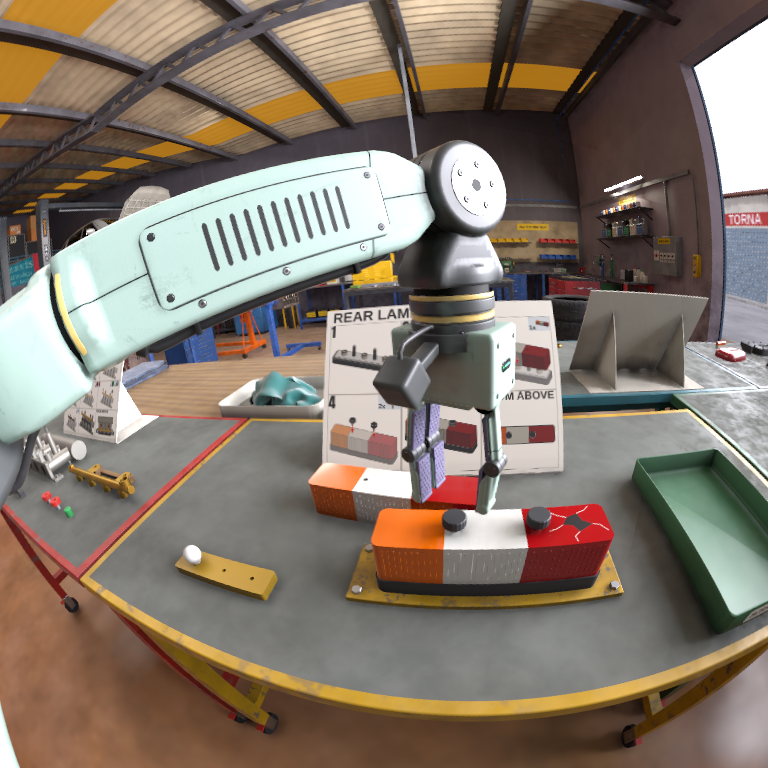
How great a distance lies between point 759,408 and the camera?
514mm

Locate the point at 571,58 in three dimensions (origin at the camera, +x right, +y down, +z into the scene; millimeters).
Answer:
(2911, -5054, 2895)

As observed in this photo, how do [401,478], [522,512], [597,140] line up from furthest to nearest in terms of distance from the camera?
1. [597,140]
2. [401,478]
3. [522,512]

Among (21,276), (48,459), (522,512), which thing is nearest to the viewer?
(522,512)

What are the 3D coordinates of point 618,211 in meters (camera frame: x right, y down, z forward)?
(3.543, -2.606, 3.784)

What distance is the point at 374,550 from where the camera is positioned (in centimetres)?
31.2

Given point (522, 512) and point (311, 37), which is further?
point (311, 37)

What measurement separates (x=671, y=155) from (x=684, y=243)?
3.747 feet

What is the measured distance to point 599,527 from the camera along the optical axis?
0.903 ft

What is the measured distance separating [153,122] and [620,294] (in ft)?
22.97

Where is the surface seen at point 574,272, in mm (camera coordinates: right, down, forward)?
(3943, -2308, 5982)

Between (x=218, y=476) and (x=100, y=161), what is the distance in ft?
31.61

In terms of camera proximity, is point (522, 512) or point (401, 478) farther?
point (401, 478)

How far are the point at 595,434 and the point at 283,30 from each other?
519.4 centimetres

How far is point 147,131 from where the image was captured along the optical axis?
12.477ft

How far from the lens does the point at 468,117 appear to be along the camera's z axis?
547.9 centimetres

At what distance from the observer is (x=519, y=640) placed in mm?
252

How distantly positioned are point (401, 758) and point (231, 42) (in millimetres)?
5324

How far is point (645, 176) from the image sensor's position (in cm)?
307.9

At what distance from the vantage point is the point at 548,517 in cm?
28.5

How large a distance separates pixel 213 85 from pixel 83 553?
608.8 centimetres

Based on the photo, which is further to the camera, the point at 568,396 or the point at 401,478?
the point at 568,396

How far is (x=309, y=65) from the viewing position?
11.082ft
